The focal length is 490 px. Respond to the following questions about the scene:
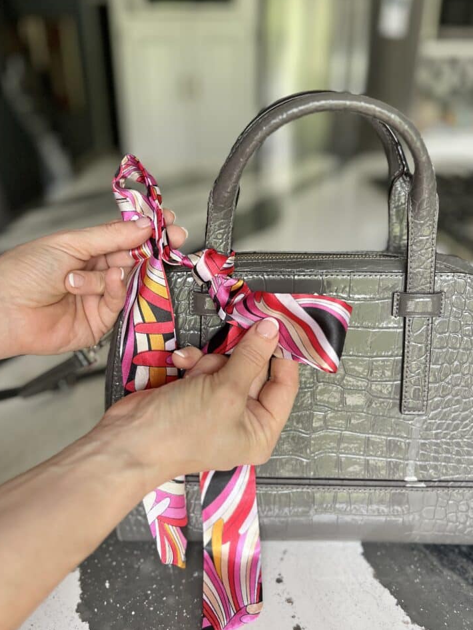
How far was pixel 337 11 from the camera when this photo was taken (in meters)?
3.49

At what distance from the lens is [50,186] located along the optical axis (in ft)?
9.83

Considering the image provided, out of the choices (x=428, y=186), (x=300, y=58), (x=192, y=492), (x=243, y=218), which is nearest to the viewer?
(x=428, y=186)

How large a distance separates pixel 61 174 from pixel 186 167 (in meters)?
1.12

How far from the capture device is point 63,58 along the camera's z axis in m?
3.57

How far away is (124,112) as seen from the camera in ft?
12.3

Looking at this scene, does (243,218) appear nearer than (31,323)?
No

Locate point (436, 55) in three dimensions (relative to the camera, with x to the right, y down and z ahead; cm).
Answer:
(154, -199, 378)

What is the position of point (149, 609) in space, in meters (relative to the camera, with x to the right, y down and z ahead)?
(-0.09, 0.32, 0.53)

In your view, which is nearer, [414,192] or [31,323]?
[414,192]

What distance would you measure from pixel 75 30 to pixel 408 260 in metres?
4.15

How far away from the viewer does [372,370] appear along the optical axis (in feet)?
1.79

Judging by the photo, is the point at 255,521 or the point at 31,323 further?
the point at 31,323

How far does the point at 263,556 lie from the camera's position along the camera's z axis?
1.93ft

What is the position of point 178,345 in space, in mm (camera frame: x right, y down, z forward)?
(-65, 35, 550)

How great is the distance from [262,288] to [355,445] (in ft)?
0.70

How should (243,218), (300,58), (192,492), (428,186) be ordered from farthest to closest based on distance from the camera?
(300,58), (243,218), (192,492), (428,186)

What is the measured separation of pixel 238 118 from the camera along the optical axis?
150 inches

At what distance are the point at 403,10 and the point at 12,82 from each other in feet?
9.24

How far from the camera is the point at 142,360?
1.73ft

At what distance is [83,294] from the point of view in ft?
2.18

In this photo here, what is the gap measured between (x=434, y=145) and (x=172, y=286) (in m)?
3.86

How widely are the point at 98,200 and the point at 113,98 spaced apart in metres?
1.88
